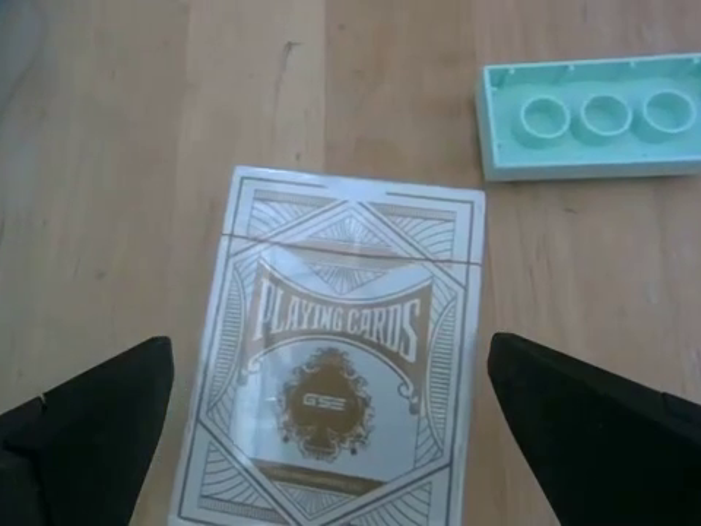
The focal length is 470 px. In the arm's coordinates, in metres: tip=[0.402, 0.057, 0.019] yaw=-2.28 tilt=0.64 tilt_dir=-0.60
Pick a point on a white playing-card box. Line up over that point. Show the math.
White playing-card box: at (333, 344)
Going straight down, the gripper lands at: (327, 360)
Offset right in the image ≈ 0.002 m
Offset up in the image ≈ 0.004 m
Image right, in the arm's axes = (cos(yaw), sin(yaw)) = (cos(-2.28), sin(-2.28)) = (-0.651, -0.759)
Image up, in the arm's axes = (-sin(yaw), cos(yaw)) = (0.759, -0.651)
Move = offset right × image right + offset up × image up = 0.002 × (-0.651, -0.759) + 0.004 × (0.759, -0.651) = (0.002, -0.004) m
Goal = tip + move = (0.402, 0.057) + (0.002, -0.004) = (0.404, 0.053) m
Distance to move = √(0.002² + (-0.004)²) = 0.004 m
Lined up already (within 0.02 m)? 0.004 < 0.02, so yes
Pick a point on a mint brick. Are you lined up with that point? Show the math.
Mint brick: at (609, 119)
Going straight down, the gripper lands at: (327, 360)
Offset right in the image ≈ 0.079 m
Offset up in the image ≈ 0.063 m
Image right, in the arm's axes = (cos(yaw), sin(yaw)) = (cos(-2.28), sin(-2.28)) = (-0.651, -0.759)
Image up, in the arm's axes = (-sin(yaw), cos(yaw)) = (0.759, -0.651)
Move = offset right × image right + offset up × image up = 0.079 × (-0.651, -0.759) + 0.063 × (0.759, -0.651) = (-0.004, -0.101) m
Goal = tip + move = (0.402, 0.057) + (-0.004, -0.101) = (0.398, -0.044) m
Distance to move = √((-0.004)² + (-0.101)²) = 0.101 m
Lined up (within 0.02 m)? 0.101 ≥ 0.02, so no
